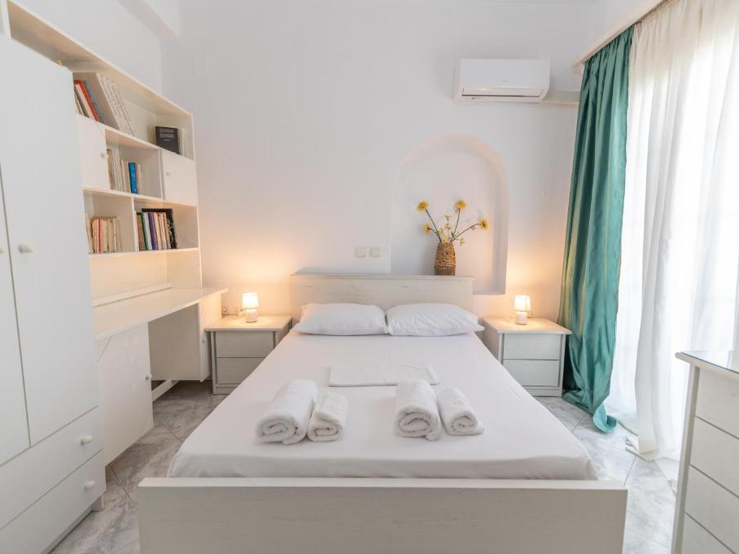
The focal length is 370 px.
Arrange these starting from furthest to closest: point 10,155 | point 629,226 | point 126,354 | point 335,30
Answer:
point 335,30 > point 629,226 > point 126,354 > point 10,155

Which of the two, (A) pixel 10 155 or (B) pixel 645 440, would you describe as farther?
(B) pixel 645 440

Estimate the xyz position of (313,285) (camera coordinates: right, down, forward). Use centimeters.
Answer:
(-42, 7, 282)

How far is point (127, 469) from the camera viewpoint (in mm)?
1874

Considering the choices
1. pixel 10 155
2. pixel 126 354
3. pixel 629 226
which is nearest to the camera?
pixel 10 155

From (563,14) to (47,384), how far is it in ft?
12.0

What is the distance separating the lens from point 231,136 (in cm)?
280

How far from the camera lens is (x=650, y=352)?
1903 millimetres

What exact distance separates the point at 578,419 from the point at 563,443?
133 cm

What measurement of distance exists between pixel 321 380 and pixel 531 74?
2.42 meters

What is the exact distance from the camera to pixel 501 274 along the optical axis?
9.84ft

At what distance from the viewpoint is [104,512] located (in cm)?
160

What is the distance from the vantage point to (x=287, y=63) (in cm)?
274

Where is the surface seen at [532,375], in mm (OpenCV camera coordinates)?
(1166, 704, 2611)

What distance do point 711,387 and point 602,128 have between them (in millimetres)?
1769

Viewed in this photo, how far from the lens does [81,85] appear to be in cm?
180

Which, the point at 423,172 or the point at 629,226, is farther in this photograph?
the point at 423,172

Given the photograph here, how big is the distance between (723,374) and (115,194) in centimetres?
258

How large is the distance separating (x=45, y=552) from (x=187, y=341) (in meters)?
1.33

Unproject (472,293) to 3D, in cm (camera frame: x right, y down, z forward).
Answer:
(81, 13, 287)

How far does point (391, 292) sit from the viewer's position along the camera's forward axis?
283 cm

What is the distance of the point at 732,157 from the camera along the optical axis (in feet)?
5.05

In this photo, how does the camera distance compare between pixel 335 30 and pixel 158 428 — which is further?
pixel 335 30
